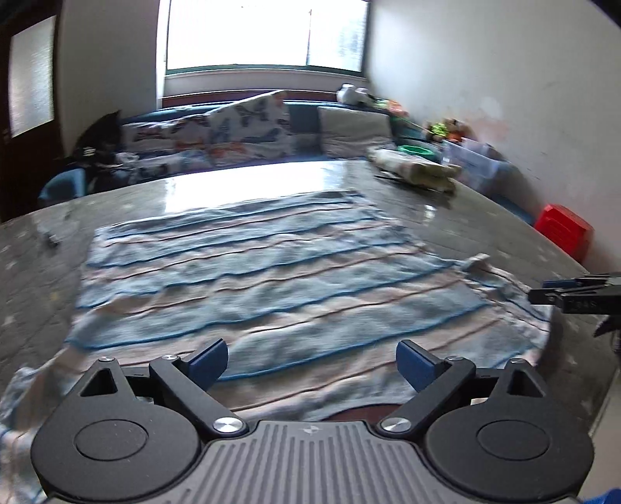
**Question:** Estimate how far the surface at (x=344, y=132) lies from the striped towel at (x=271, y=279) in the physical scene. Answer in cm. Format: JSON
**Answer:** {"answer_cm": 193.3}

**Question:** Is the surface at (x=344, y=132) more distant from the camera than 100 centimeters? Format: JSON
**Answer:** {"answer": true}

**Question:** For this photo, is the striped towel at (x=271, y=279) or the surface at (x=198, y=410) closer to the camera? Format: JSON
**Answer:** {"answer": "surface at (x=198, y=410)"}

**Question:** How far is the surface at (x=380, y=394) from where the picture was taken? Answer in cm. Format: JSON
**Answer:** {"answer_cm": 18.7}

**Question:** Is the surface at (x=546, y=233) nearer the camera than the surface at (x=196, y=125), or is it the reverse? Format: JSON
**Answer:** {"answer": "surface at (x=546, y=233)"}

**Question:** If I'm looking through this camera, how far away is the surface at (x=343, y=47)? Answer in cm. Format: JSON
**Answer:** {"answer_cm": 224.6}

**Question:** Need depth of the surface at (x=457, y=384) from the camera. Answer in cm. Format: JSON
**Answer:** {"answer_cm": 7.9}

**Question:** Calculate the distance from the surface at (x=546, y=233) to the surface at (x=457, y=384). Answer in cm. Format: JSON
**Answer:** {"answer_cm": 153.9}

